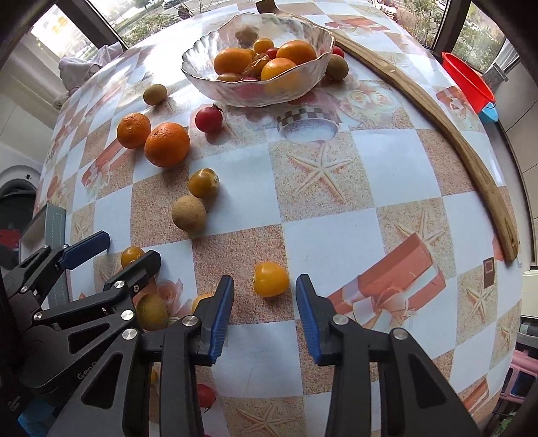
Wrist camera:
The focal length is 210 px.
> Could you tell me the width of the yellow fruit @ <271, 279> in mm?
21 mm
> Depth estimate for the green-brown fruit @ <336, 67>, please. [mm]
131 mm
